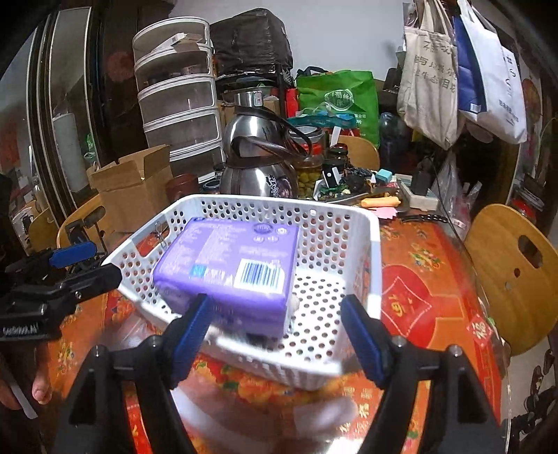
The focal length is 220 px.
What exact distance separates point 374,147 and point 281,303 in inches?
33.41

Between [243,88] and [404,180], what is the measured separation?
0.720m

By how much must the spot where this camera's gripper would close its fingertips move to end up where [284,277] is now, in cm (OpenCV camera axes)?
(0.5, -0.8, 3.0)

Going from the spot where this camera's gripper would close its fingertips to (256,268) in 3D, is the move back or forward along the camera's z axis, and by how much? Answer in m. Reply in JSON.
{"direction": "forward", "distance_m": 0.034}

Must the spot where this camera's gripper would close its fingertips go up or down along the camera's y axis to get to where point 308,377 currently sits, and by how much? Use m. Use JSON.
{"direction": "down", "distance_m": 0.071}

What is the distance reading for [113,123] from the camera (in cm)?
70.3

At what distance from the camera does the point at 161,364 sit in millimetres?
64

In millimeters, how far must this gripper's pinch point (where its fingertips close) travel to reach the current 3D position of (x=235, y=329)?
73

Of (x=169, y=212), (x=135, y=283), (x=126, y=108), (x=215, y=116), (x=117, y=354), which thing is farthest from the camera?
(x=126, y=108)

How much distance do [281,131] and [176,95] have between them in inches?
12.85

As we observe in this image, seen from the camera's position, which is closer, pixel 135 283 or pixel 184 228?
pixel 184 228

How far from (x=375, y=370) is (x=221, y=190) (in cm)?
40.9

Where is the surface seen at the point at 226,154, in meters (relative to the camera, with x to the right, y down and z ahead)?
(-0.094, -0.163, 0.376)

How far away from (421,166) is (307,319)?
778mm

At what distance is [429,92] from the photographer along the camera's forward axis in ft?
1.299

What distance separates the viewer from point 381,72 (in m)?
0.834

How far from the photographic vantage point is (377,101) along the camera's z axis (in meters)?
0.763

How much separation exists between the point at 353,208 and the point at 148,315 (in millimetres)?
279

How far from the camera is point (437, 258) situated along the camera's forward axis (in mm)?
328

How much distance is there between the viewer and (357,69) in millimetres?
861

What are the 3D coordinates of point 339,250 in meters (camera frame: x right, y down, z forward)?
(0.088, 0.015, 0.290)

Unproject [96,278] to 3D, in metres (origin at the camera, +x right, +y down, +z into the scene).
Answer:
(-0.123, 0.026, 0.105)

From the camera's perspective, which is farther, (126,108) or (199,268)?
(126,108)

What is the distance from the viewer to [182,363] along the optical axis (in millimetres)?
72

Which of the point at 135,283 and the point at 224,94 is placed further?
the point at 224,94

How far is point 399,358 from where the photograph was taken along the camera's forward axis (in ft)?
0.206

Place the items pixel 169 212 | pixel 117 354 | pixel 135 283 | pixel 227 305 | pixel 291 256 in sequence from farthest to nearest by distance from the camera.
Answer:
pixel 169 212, pixel 135 283, pixel 291 256, pixel 227 305, pixel 117 354
